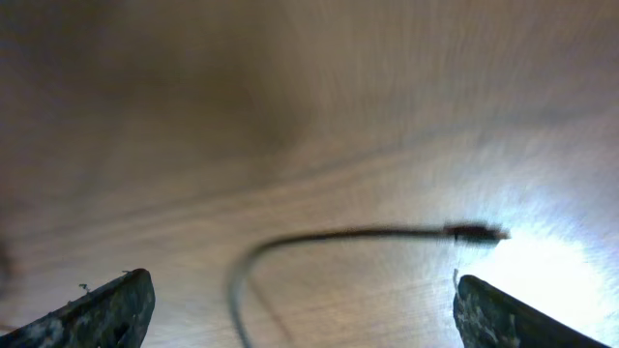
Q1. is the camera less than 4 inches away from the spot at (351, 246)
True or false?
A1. false

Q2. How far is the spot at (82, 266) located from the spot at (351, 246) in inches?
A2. 5.7 inches

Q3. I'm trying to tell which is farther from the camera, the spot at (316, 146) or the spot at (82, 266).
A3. the spot at (82, 266)

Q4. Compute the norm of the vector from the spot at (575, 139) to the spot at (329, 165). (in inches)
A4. 4.3 inches

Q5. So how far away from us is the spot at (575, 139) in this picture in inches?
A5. 5.4 inches

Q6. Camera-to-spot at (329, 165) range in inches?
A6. 5.7 inches

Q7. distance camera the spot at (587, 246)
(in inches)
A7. 5.8 inches

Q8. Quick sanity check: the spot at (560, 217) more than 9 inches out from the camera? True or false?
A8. false

